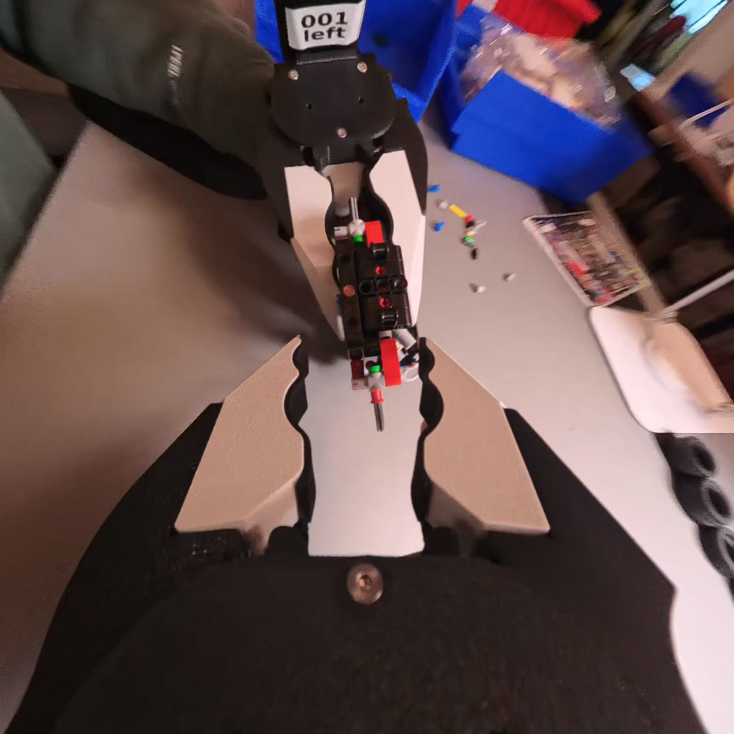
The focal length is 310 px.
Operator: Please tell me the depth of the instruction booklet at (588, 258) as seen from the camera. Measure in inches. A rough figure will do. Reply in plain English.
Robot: Seen from the camera, the instruction booklet at (588, 258) lies at a depth of 18 in.
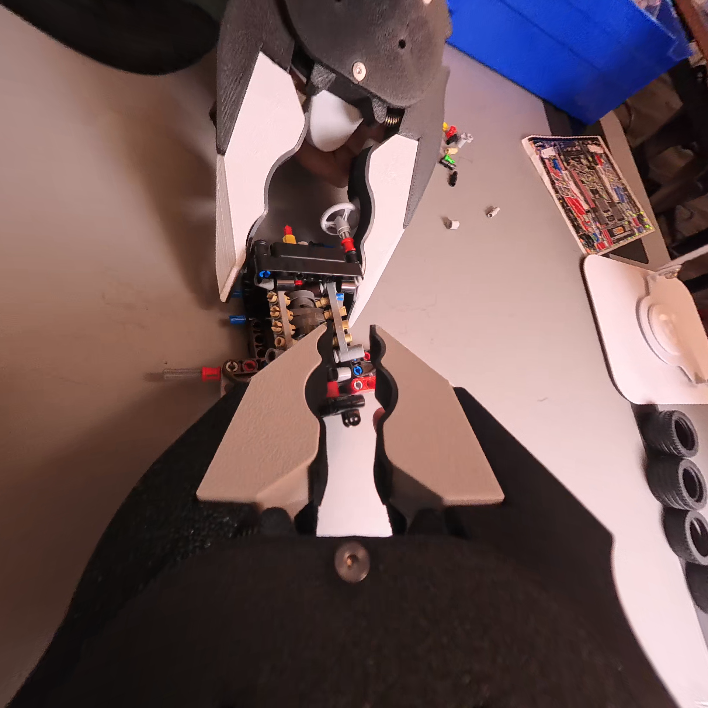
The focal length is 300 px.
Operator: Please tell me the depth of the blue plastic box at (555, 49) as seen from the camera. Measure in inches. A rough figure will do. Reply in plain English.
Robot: Seen from the camera, the blue plastic box at (555, 49) lies at a depth of 13 in.
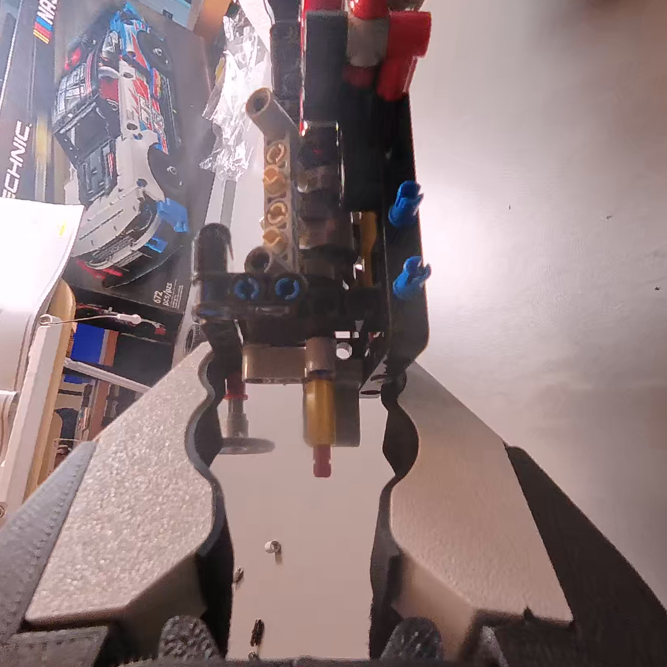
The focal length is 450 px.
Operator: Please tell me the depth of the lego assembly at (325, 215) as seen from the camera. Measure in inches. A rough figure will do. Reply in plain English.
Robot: Seen from the camera, the lego assembly at (325, 215) lies at a depth of 4 in.
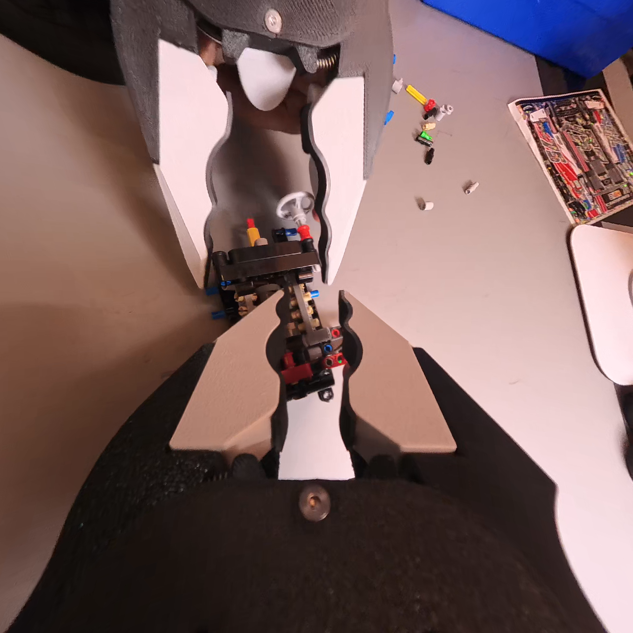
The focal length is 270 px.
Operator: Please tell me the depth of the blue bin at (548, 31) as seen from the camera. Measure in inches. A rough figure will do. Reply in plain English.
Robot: Seen from the camera, the blue bin at (548, 31) lies at a depth of 12 in.
